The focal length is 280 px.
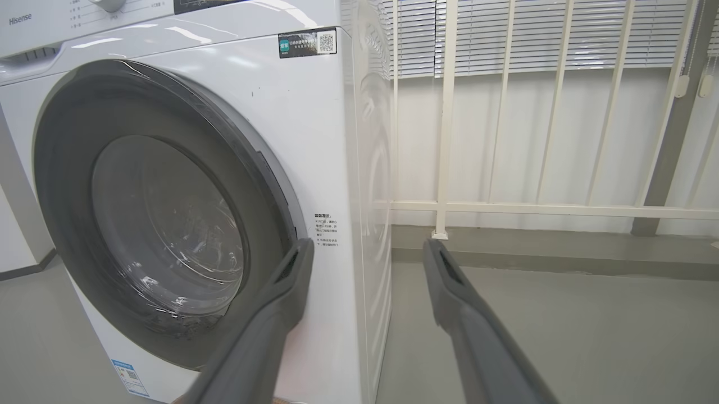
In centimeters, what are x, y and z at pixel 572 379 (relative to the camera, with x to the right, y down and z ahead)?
(52.1, 37.4, 64.5)

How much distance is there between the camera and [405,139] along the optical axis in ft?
4.231

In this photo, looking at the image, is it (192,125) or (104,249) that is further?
(104,249)

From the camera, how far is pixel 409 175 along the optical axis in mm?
1339

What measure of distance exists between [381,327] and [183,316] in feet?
1.372

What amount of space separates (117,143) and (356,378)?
1.662 ft

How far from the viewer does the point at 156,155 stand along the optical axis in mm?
423

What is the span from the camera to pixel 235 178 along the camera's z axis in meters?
0.323

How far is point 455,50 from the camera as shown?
3.479 ft

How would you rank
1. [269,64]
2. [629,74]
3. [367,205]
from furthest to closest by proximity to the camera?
1. [629,74]
2. [367,205]
3. [269,64]

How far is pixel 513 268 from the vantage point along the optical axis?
1129 mm

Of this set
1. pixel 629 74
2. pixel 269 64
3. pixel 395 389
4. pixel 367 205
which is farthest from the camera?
pixel 629 74

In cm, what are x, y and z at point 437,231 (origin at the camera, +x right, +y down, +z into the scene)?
(36.7, 2.8, 127.2)

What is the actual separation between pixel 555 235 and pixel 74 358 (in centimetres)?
186.4

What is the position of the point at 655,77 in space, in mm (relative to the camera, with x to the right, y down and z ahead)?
(1175, -587, 1005)

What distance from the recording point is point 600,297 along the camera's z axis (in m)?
0.924

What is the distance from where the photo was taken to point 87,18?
32.7 cm

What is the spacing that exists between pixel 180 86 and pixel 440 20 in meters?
1.182

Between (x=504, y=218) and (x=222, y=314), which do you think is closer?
(x=222, y=314)

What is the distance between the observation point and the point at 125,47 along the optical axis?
12.92 inches

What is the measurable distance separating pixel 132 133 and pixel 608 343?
3.822ft

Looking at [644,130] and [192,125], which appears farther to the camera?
[644,130]

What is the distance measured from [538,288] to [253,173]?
1.086 metres
